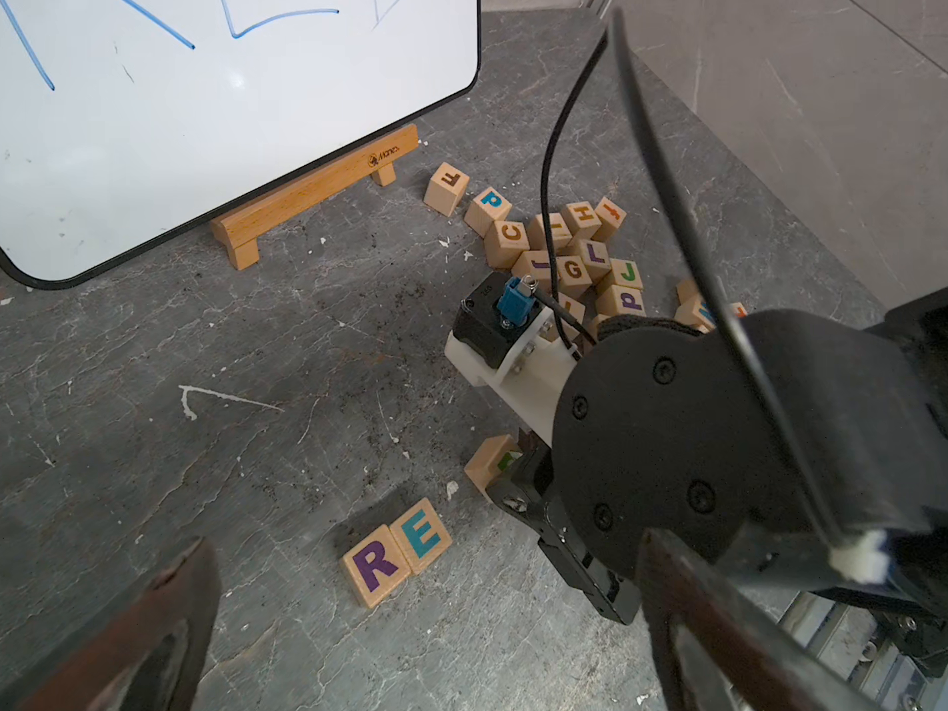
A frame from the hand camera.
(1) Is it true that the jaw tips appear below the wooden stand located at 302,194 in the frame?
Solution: Yes.
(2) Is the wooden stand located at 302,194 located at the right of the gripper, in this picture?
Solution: No.
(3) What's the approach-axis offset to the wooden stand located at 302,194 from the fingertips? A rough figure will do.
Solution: Around 0.27 metres.
